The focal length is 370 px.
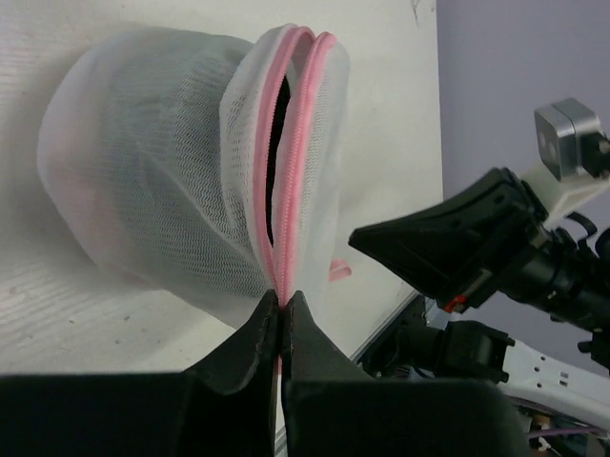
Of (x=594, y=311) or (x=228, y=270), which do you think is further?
(x=594, y=311)

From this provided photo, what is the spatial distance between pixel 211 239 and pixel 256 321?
5.5 cm

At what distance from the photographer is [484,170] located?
27.63 inches

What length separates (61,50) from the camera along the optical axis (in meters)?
0.20

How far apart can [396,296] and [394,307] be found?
0.054 feet

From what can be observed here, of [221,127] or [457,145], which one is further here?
[457,145]

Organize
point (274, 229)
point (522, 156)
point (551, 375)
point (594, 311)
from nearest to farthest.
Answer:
point (274, 229), point (594, 311), point (551, 375), point (522, 156)

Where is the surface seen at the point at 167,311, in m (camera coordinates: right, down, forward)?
(-0.103, 0.058, 0.266)

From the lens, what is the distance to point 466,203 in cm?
26.8

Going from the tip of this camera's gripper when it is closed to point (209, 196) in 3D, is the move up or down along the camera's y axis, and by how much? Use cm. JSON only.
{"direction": "up", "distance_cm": 3.8}

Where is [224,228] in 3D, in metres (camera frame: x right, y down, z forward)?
(-0.033, -0.001, 0.144)

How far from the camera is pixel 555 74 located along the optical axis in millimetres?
598

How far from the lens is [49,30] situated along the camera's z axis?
0.20 meters

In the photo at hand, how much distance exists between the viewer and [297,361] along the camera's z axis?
79 mm

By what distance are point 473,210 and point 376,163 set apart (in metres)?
0.25

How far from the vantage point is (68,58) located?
20.6cm

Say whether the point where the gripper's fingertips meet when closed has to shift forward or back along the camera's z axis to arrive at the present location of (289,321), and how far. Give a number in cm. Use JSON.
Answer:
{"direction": "back", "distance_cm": 4.0}

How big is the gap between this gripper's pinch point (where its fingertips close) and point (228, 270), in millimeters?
27

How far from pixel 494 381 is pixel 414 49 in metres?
0.48

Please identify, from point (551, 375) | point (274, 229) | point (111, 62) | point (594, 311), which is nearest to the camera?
point (274, 229)

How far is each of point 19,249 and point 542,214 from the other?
0.31m

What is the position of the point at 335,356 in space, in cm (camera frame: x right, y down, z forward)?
(0.5, 2.8, 8.3)

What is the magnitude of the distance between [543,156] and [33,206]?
0.31 meters

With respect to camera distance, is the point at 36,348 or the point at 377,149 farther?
the point at 377,149

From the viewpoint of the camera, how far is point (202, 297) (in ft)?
0.55

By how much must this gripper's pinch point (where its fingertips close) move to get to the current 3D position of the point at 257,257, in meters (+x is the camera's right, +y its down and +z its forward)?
(-0.011, -0.015, -0.014)

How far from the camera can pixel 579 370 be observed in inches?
17.32
